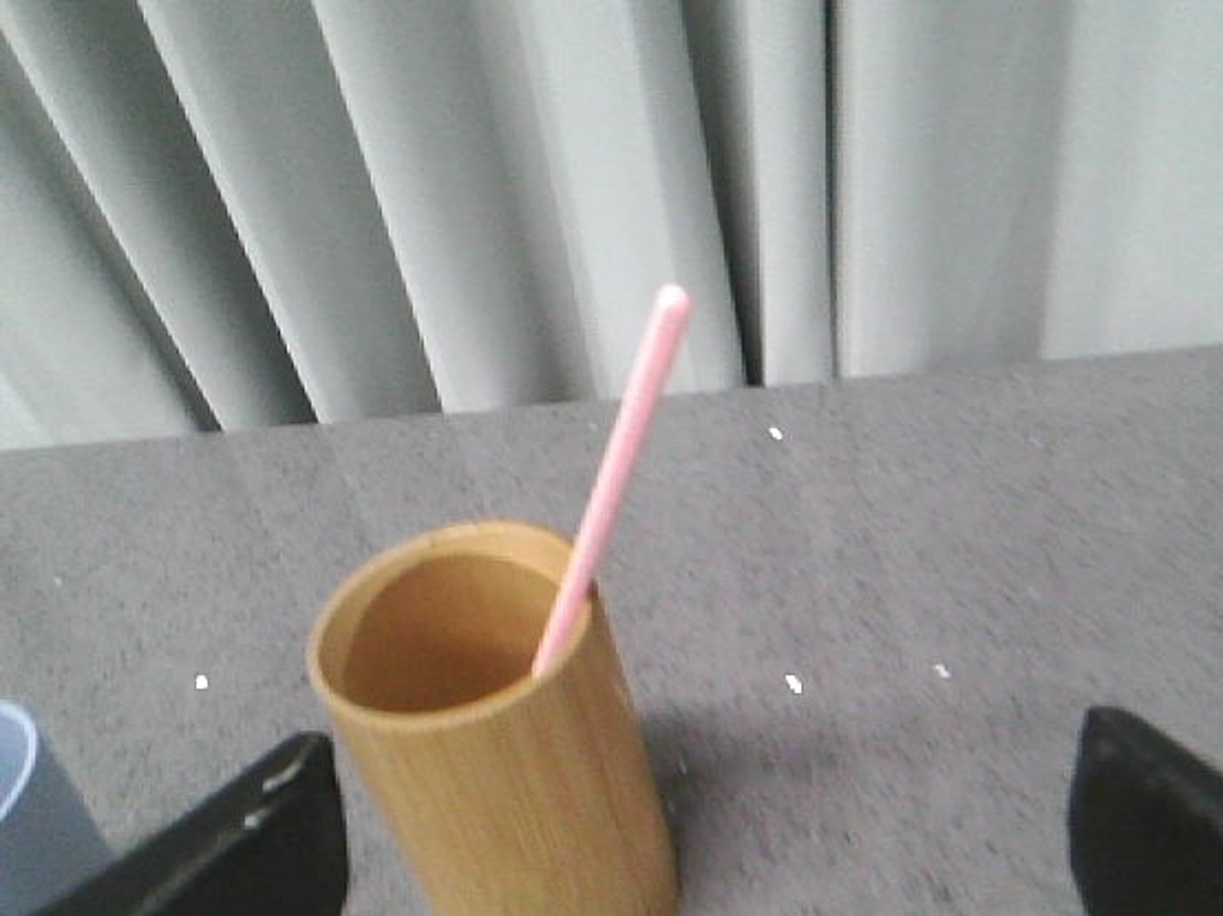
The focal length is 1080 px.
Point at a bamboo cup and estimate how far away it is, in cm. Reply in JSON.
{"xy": [502, 762], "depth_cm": 27.4}
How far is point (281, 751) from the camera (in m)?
0.107
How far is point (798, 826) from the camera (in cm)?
37.8
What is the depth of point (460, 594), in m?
0.335
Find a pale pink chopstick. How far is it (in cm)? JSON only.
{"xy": [610, 488], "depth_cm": 27.3}
